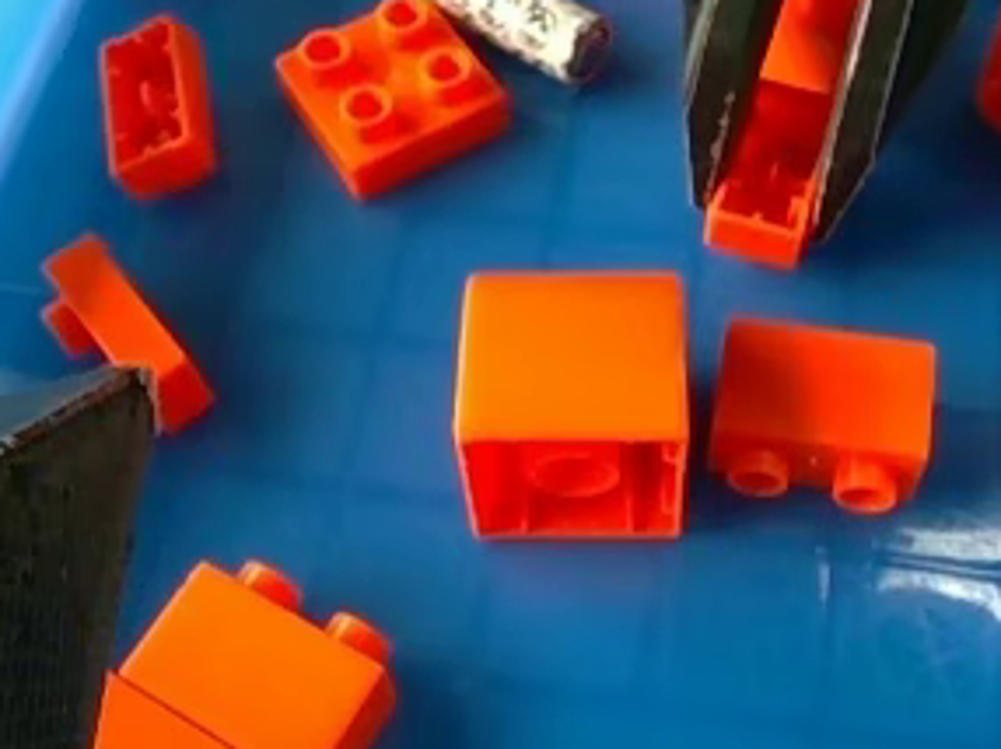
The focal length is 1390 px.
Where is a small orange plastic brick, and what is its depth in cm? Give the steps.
Location: (572, 358)
Opposite edges: (572, 274), (572, 537)
Apparent size = 537 - 274 = 263 px
True size: about 3.7 cm
Distance from the camera = focal length * true size / apparent size = 1390 * 3.7 / 263 = 19.6 cm
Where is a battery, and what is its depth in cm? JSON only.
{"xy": [495, 5], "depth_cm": 23.8}
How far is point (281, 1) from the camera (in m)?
0.26
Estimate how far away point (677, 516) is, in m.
0.19
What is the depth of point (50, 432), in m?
0.08
